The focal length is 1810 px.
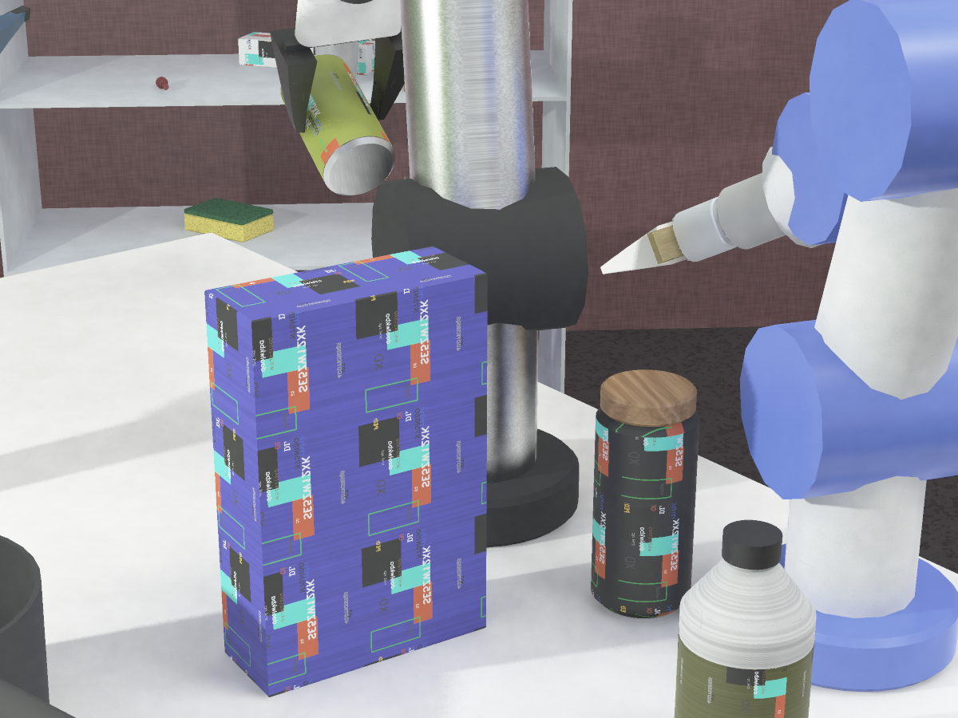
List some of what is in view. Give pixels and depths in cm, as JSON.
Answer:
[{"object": "box", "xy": [349, 463], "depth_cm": 101.6}, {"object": "bottle", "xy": [746, 633], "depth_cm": 90.1}]

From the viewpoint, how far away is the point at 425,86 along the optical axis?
1153 millimetres

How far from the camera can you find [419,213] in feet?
3.768

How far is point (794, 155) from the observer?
122.2 cm

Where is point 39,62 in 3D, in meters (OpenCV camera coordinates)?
(-0.604, -0.408, 2.485)

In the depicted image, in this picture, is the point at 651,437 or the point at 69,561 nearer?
the point at 651,437

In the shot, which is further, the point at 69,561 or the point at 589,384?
the point at 589,384

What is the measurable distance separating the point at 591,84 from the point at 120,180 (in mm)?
862

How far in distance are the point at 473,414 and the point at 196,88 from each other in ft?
4.572

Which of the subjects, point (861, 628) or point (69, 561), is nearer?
point (861, 628)

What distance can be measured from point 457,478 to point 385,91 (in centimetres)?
58.5

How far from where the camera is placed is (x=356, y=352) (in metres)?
0.995

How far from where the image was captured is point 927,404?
1.002 metres

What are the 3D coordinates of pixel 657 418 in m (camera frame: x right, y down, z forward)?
(0.106, 0.035, 1.070)

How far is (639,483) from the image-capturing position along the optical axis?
108.4cm

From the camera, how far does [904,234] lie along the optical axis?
93.5cm

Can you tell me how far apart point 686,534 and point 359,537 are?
0.208 meters

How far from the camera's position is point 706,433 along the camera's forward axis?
2.966m
